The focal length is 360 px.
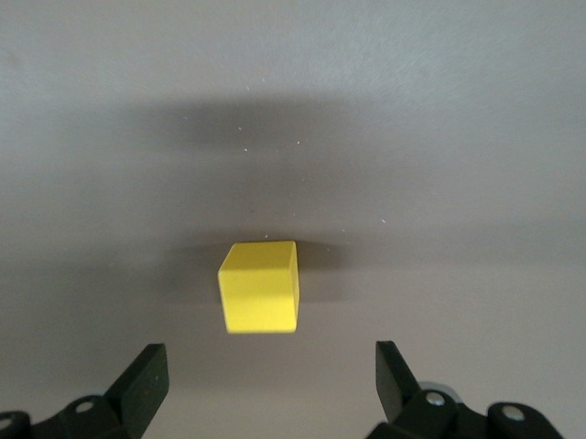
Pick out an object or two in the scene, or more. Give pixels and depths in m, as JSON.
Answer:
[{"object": "block", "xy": [260, 287], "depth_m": 0.244}]

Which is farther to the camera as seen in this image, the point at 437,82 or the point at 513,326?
the point at 513,326

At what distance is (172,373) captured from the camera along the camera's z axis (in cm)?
33.7

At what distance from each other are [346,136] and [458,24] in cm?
9.9

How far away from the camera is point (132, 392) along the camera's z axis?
0.117 m

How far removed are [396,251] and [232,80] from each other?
0.178 metres

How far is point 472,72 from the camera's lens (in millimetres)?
235

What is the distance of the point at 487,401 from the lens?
1.060ft

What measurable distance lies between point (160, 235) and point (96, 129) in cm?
9.3

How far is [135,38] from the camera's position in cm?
24.2

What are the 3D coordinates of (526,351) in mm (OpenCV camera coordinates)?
(199, 113, 303)

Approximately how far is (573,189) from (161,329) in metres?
0.353

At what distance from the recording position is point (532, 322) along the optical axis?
0.963 feet

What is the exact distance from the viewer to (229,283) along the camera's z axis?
24.4 centimetres

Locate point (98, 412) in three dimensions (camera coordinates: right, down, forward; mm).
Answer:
(-57, 55, 101)

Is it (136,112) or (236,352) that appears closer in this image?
(136,112)

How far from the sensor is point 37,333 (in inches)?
13.09
